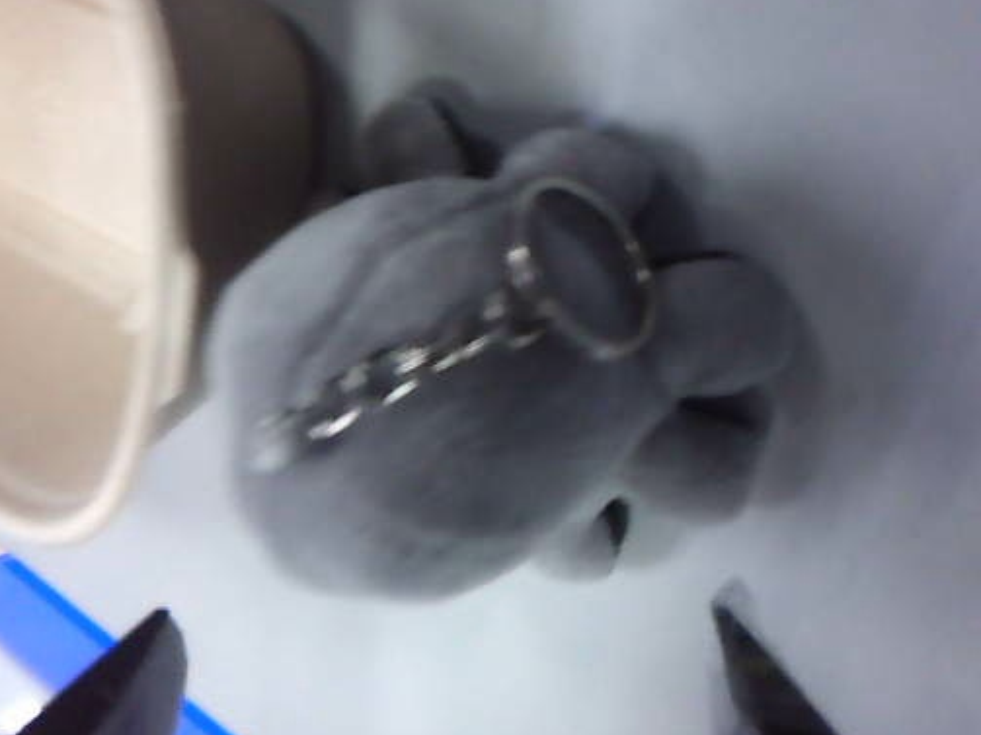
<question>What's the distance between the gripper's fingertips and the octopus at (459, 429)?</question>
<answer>Approximately 0.8 in</answer>
